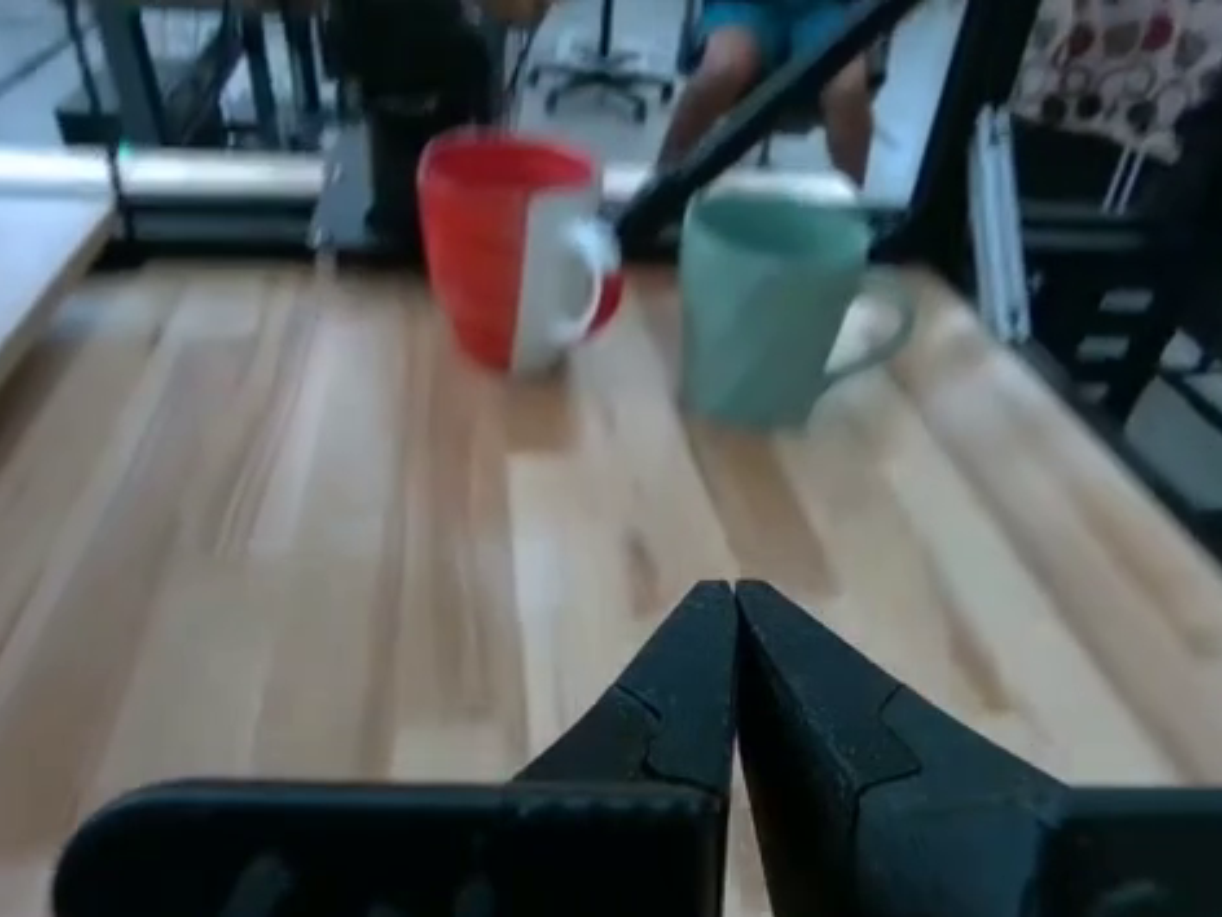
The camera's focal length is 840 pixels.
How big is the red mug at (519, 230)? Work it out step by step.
True size ≈ 12.1 cm
Edges: (507, 134), (537, 371)
Size in the image = √((537 − 507)² + (371 − 134)²) = 239 px
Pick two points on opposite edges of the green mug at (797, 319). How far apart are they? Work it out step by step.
True size ≈ 11.3 cm
Edges: (797, 200), (797, 423)
Size in the image = 423 − 200 = 223 px
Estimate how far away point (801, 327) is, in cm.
39.3
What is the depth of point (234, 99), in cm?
219.3
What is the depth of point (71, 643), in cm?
28.9
